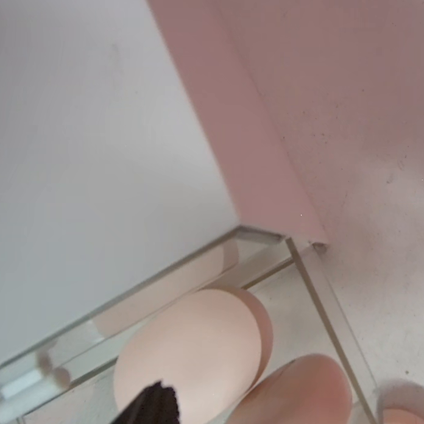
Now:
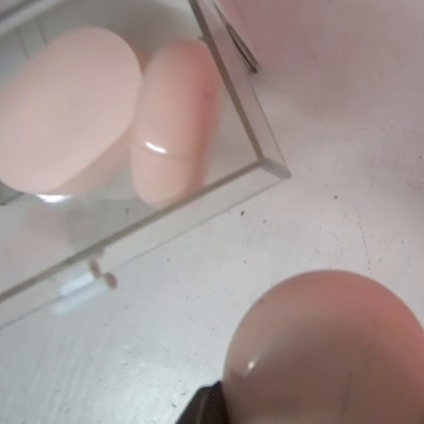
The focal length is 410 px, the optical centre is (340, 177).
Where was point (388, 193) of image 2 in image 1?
out of view
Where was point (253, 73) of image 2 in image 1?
[324, 253]
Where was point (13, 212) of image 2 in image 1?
[100, 390]
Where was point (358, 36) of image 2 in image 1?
[419, 215]
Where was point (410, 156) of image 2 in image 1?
out of view
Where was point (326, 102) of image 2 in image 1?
[392, 278]
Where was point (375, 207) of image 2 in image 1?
out of view
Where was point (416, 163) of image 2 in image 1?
out of view
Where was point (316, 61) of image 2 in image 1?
[381, 239]
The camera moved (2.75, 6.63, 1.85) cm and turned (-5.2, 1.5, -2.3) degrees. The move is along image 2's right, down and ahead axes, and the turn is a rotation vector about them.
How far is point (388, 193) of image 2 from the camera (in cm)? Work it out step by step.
Match in image 1: out of view, so can't triangulate
Depth ≈ 19.9 cm
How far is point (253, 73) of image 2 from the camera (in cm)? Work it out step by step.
Match in image 1: (324, 253)
Lens distortion: small, but non-square pixels can throw off triangulation
Depth ≈ 20.8 cm
